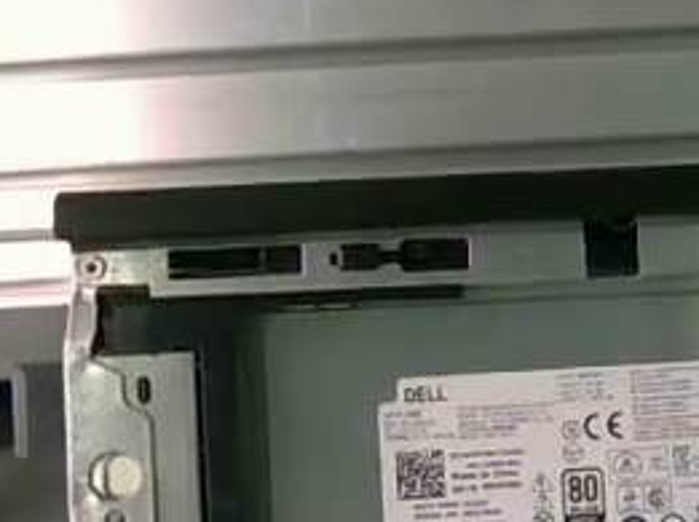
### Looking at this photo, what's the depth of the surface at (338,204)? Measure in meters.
0.213

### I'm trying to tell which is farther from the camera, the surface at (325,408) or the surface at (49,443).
surface at (49,443)

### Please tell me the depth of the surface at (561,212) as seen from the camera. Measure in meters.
0.209

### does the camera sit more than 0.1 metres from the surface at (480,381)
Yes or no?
yes

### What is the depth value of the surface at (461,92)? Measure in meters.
0.382

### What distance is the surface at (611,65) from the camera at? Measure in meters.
0.379

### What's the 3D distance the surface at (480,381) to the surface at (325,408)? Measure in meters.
0.033

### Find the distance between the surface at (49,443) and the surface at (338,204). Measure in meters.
0.184

